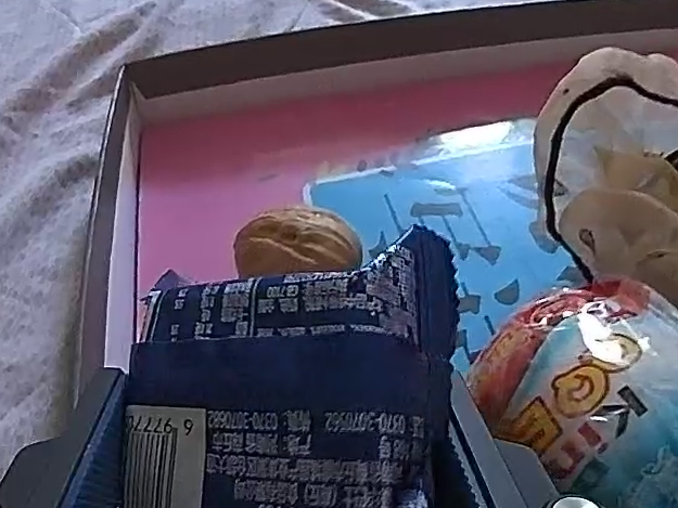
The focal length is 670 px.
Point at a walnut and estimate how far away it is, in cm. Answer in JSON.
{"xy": [295, 242], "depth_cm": 17.5}
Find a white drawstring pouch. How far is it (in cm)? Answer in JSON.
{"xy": [642, 174], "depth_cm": 14.7}
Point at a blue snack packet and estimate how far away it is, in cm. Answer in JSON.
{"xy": [295, 434], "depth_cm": 9.8}
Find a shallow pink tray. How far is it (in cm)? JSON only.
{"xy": [122, 164], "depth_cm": 22.3}
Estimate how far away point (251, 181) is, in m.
0.23
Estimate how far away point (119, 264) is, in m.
0.19
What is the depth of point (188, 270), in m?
0.21
